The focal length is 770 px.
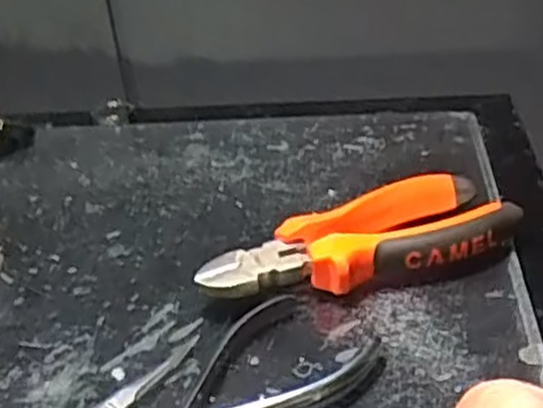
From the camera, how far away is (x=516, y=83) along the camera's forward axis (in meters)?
0.82

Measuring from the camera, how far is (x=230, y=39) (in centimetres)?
78.3

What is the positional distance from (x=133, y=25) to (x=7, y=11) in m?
0.12

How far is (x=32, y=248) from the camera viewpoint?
0.42 meters

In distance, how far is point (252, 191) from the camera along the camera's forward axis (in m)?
0.45

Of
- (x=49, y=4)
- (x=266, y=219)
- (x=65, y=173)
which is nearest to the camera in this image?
(x=266, y=219)

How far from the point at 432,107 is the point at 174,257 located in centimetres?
22.6

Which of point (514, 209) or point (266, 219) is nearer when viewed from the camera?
point (514, 209)

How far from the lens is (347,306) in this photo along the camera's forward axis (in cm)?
35.2

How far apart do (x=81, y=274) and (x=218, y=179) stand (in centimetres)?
11.4

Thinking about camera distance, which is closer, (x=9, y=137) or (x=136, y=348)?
(x=136, y=348)

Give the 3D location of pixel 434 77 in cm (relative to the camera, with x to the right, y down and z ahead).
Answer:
(16.5, -12.8, 77.8)

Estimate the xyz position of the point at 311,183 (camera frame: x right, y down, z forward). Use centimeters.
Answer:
(2.4, -1.2, 45.8)

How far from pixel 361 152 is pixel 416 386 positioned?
20.7 centimetres

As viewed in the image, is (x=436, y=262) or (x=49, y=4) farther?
(x=49, y=4)

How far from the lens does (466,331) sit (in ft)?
1.08

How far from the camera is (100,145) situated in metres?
0.53

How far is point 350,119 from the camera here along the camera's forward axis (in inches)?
20.55

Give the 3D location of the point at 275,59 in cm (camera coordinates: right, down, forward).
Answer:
(0.4, -14.3, 76.3)

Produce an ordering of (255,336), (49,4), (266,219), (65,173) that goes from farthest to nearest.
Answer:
(49,4)
(65,173)
(266,219)
(255,336)

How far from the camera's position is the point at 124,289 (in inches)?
14.98

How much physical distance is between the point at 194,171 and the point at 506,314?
22.2 cm

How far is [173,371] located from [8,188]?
0.743ft
